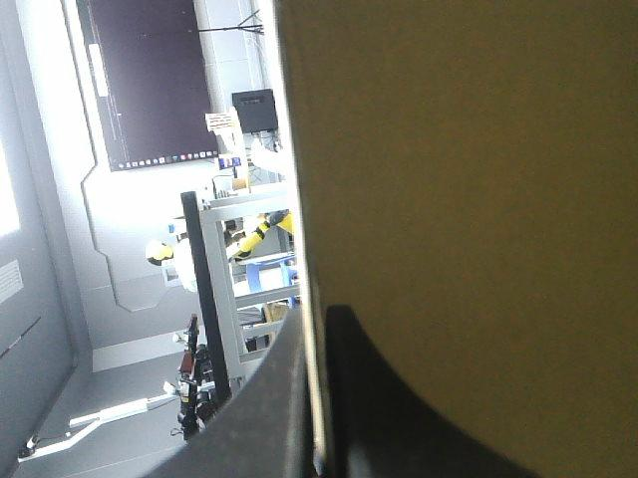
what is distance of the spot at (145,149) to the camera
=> 5.47 m.
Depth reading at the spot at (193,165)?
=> 5.66 m.
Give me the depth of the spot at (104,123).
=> 5.30 m.
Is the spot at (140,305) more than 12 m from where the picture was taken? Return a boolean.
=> False
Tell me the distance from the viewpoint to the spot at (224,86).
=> 5.79 m.
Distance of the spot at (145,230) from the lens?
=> 5.54 m.
